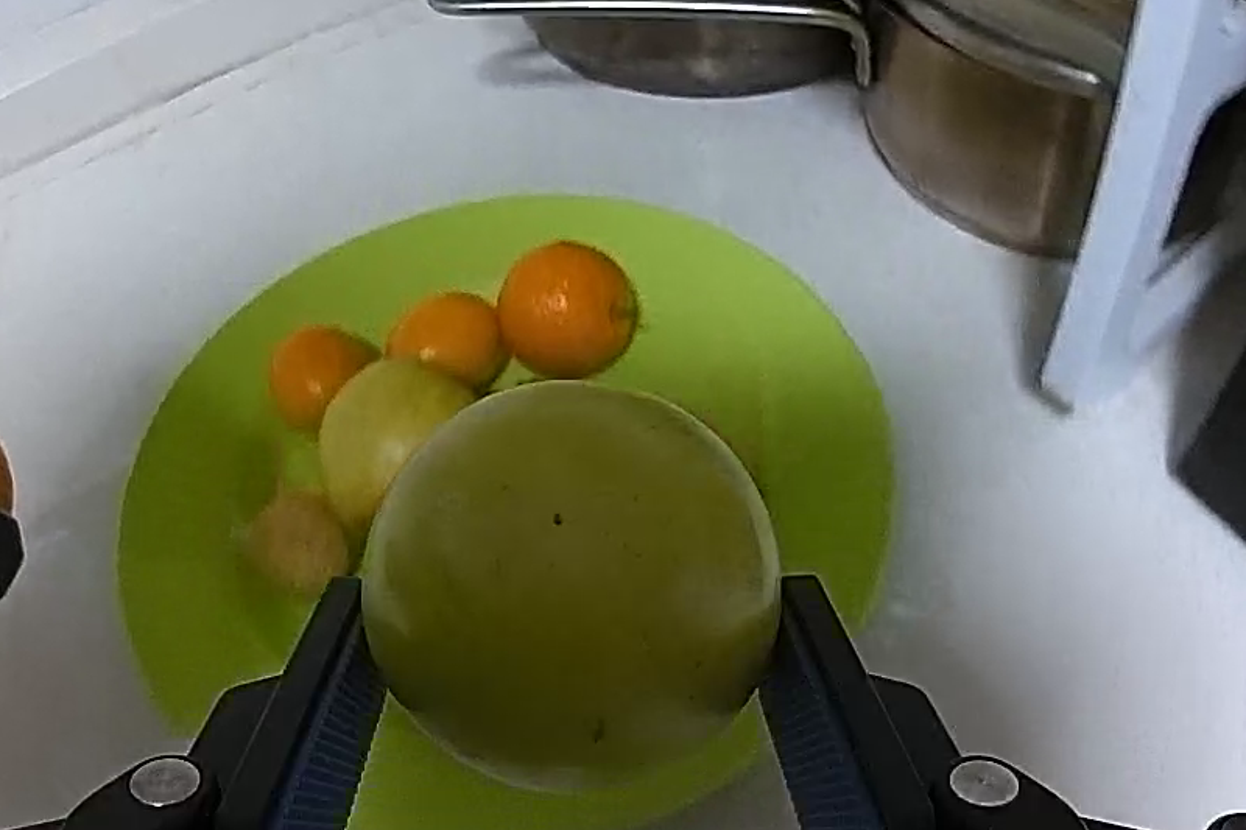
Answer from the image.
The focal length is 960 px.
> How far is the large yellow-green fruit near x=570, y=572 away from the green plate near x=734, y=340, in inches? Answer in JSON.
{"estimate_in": 8.0}
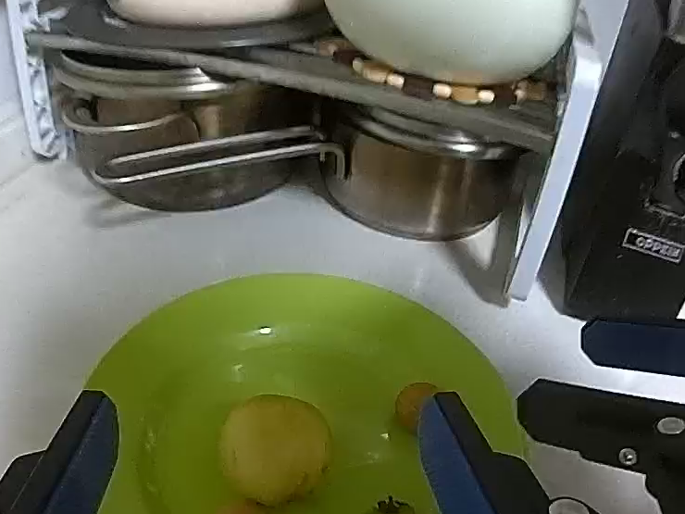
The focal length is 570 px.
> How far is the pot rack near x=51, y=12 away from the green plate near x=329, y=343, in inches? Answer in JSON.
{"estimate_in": 12.7}
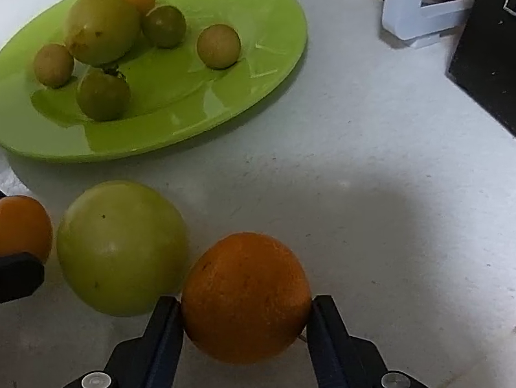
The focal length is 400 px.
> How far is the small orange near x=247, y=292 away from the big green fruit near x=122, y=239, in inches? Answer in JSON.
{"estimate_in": 1.8}
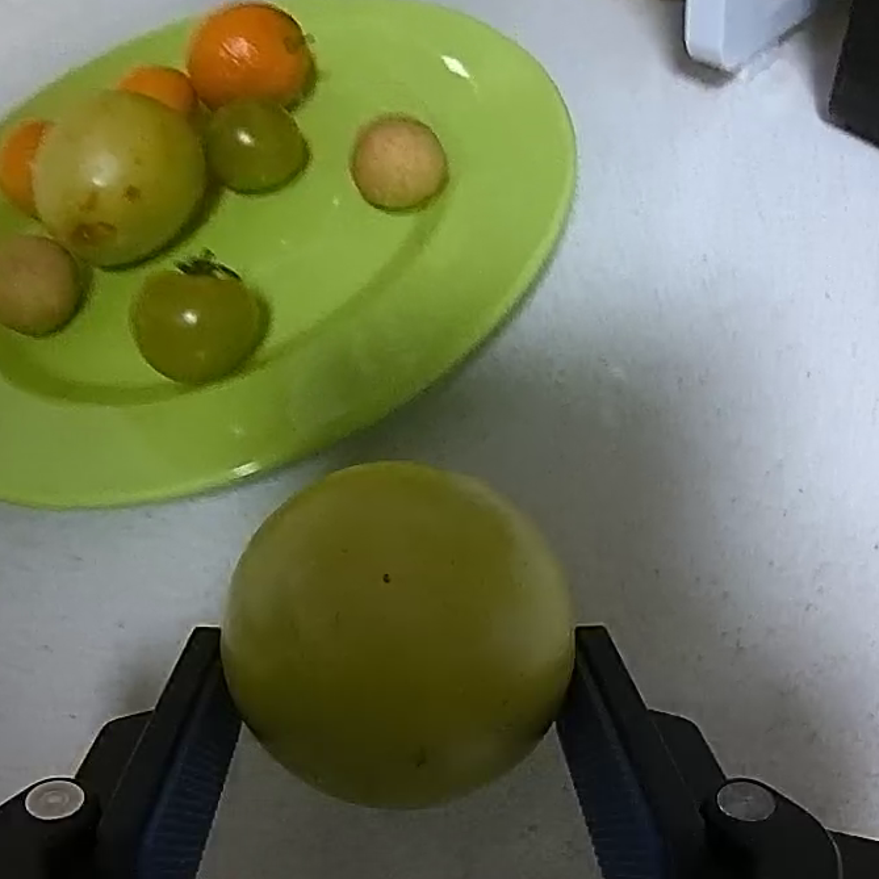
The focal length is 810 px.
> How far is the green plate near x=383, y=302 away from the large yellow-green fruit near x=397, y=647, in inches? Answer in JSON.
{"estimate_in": 4.5}
